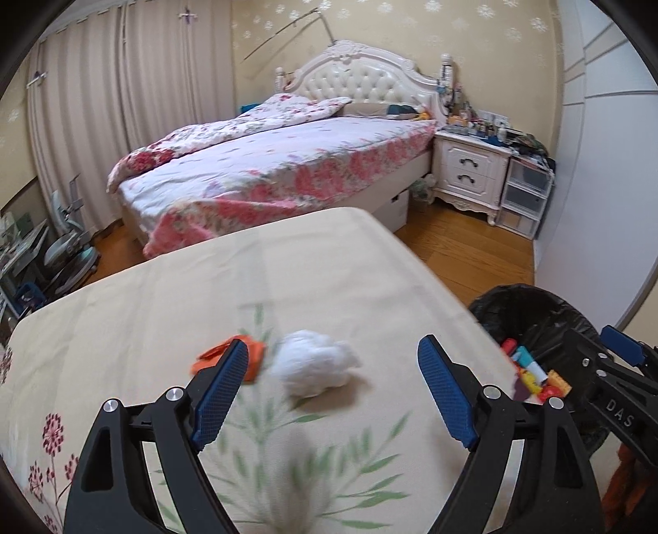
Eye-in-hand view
The camera is separated from point (423, 453) by 12 centimetres.
The estimated depth of point (465, 410) from the camera is 7 centimetres.
How much farther point (517, 218) is than point (318, 139) from the camera: 49 centimetres.
Point (207, 108) lies at roughly 217 centimetres from the camera.
Point (199, 103) has a depth from the camera of 204 centimetres.
Seen from the camera, point (406, 123) lies at a depth of 130 centimetres.
Measured point to point, point (517, 218) and point (423, 453) are 183 centimetres apart.
